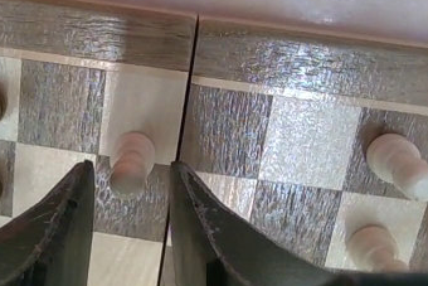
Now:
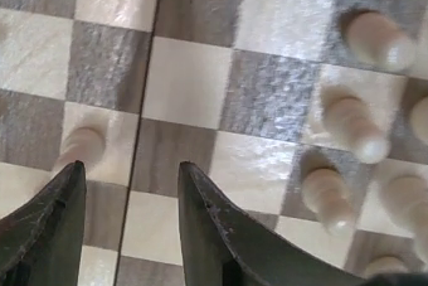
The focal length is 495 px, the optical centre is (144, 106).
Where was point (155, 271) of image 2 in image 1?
out of view
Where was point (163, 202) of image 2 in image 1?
out of view
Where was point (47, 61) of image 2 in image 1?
out of view
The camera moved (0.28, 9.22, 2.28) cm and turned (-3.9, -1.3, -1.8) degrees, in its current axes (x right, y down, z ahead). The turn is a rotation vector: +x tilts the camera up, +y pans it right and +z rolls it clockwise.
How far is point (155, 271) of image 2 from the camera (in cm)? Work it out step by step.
In image 1: out of view, so can't triangulate
Estimated depth ≈ 20.4 cm
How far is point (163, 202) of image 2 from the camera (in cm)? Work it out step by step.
In image 1: out of view, so can't triangulate
Estimated depth ≈ 19.3 cm
